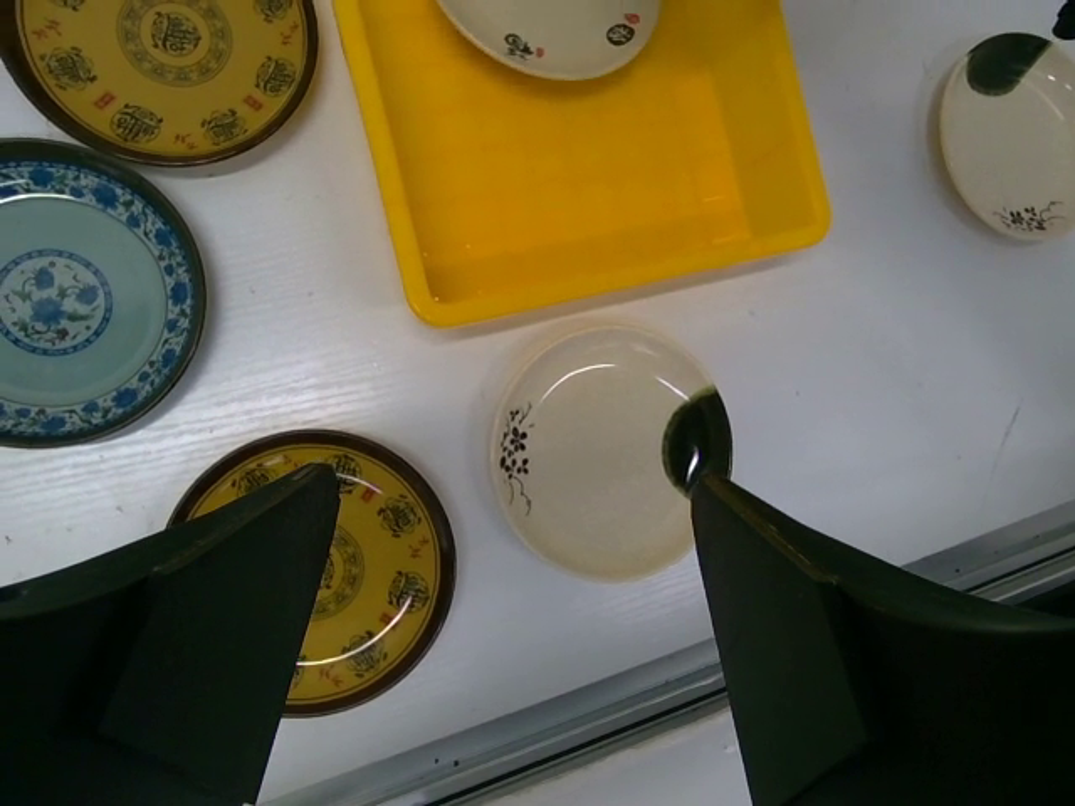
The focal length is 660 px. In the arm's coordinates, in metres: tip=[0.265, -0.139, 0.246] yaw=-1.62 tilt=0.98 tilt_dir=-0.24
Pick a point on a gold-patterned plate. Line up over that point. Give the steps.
Gold-patterned plate: at (378, 617)
Going straight down, the gripper lands at: (418, 465)
Offset right in the image ≈ -0.021 m
Offset up in the image ≈ -0.085 m
Image right, in the arm's axes = (cos(yaw), sin(yaw)) = (cos(-1.62), sin(-1.62)) = (-0.049, -0.999)
Image up, in the arm's axes = (-sin(yaw), cos(yaw)) = (0.999, -0.049)
Move = offset right · image right + offset up · image up = -0.021 · (-0.049, -0.999) + (-0.085) · (0.999, -0.049) = (-0.084, 0.025) m
New position = tip + move = (0.265, -0.139) + (-0.084, 0.025) = (0.181, -0.114) m
Distance to move = √((-0.084)² + 0.025²) = 0.088 m
Already lined up (within 0.02 m)? 0.088 ≥ 0.02, so no
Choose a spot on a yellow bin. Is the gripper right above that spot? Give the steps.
Yellow bin: at (534, 192)
Going straight down, the gripper lands at: (418, 465)
Offset right in the image ≈ 0.066 m
Offset up in the image ≈ 0.163 m
Image right, in the arm's axes = (cos(yaw), sin(yaw)) = (cos(-1.62), sin(-1.62)) = (-0.049, -0.999)
Image up, in the arm's axes = (-sin(yaw), cos(yaw)) = (0.999, -0.049)
Move = offset right · image right + offset up · image up = 0.066 · (-0.049, -0.999) + 0.163 · (0.999, -0.049) = (0.160, -0.074) m
New position = tip + move = (0.265, -0.139) + (0.160, -0.074) = (0.425, -0.213) m
Distance to move = √(0.160² + (-0.074)²) = 0.176 m
Lined up (within 0.02 m)? 0.176 ≥ 0.02, so no
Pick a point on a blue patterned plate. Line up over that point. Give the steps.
Blue patterned plate: at (103, 277)
Going straight down, the gripper lands at: (418, 465)
Offset right in the image ≈ -0.164 m
Offset up in the image ≈ 0.096 m
Image right, in the arm's axes = (cos(yaw), sin(yaw)) = (cos(-1.62), sin(-1.62)) = (-0.049, -0.999)
Image up, in the arm's axes = (-sin(yaw), cos(yaw)) = (0.999, -0.049)
Move = offset right · image right + offset up · image up = -0.164 · (-0.049, -0.999) + 0.096 · (0.999, -0.049) = (0.104, 0.159) m
New position = tip + move = (0.265, -0.139) + (0.104, 0.159) = (0.369, 0.020) m
Distance to move = √(0.104² + 0.159²) = 0.190 m
Already lined up (within 0.02 m)? 0.190 ≥ 0.02, so no
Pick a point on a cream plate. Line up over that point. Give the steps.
Cream plate: at (568, 41)
Going straight down, the gripper lands at: (418, 465)
Offset right in the image ≈ 0.084 m
Offset up in the image ≈ 0.257 m
Image right, in the arm's axes = (cos(yaw), sin(yaw)) = (cos(-1.62), sin(-1.62)) = (-0.049, -0.999)
Image up, in the arm's axes = (-sin(yaw), cos(yaw)) = (0.999, -0.049)
Move = offset right · image right + offset up · image up = 0.084 · (-0.049, -0.999) + 0.257 · (0.999, -0.049) = (0.253, -0.097) m
New position = tip + move = (0.265, -0.139) + (0.253, -0.097) = (0.518, -0.236) m
Distance to move = √(0.253² + (-0.097)²) = 0.271 m
Already lined up (within 0.02 m)? 0.271 ≥ 0.02, so no
